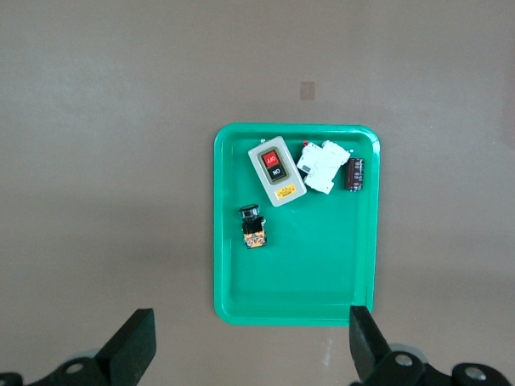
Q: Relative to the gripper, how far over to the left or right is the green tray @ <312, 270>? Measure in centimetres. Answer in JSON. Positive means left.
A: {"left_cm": -7.4}
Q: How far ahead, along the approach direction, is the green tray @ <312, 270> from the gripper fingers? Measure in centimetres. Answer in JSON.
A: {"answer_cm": 39.3}
